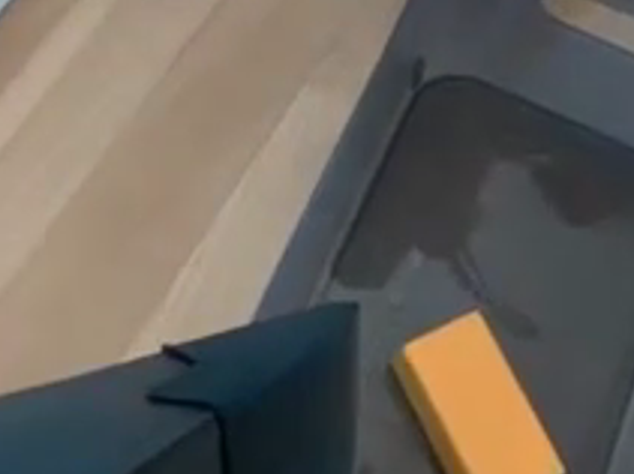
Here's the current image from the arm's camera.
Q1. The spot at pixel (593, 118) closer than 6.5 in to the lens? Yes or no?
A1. no

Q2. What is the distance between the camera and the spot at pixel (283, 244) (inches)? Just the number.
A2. 14.4

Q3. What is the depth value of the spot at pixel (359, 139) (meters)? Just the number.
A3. 0.380

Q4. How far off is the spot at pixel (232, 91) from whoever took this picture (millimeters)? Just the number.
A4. 384

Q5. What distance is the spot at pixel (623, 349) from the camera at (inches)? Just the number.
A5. 14.1

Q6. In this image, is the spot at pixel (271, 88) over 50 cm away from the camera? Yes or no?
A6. no

